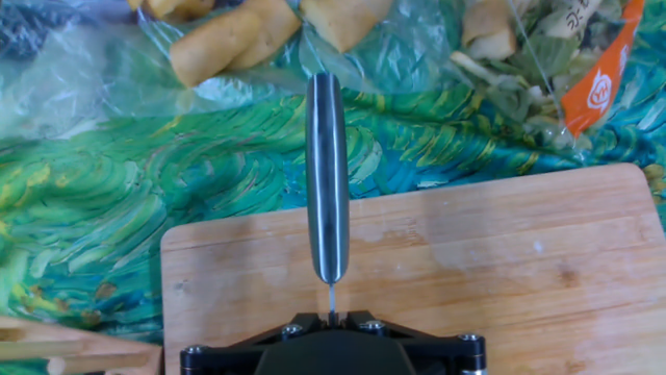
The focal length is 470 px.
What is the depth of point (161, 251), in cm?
32.0
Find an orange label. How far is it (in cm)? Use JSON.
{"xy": [588, 99], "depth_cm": 29.5}
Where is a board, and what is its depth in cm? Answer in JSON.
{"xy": [518, 260], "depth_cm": 30.6}
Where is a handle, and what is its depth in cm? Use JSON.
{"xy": [336, 191], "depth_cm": 17.2}
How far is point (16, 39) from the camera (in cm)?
34.4
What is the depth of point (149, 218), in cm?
33.3
